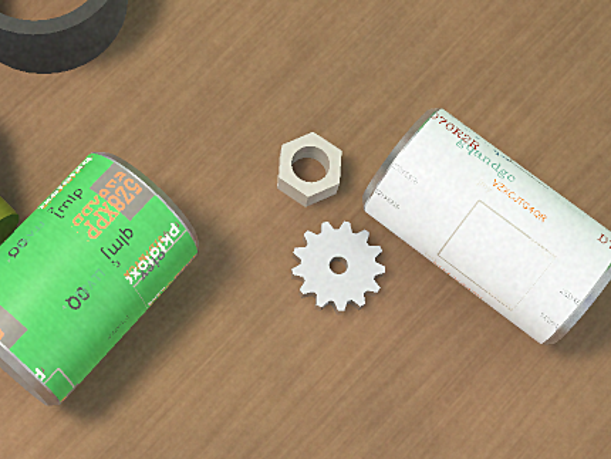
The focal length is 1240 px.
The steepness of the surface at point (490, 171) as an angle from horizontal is 18°.
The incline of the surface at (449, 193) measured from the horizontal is 22°.
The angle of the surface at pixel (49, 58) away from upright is 0°.
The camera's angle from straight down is 19°.
